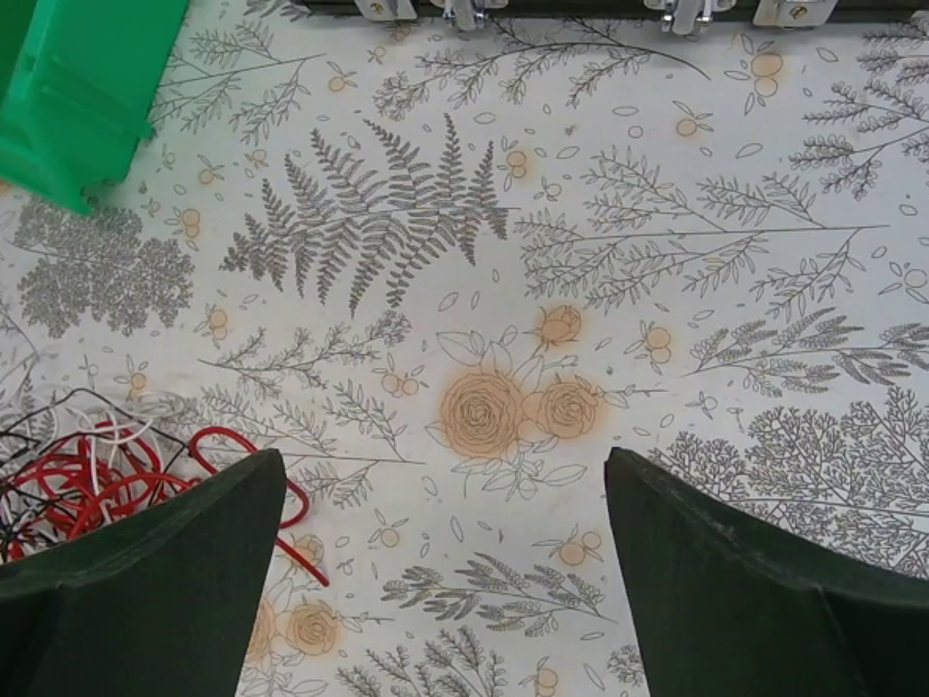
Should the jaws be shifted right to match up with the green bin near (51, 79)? No
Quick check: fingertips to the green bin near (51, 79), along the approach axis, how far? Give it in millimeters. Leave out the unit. 201
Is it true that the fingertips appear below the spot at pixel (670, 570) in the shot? No
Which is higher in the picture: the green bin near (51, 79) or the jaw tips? The green bin near (51, 79)
